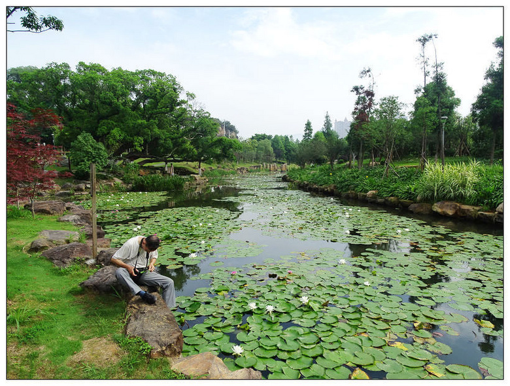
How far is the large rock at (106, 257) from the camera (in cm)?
462.1
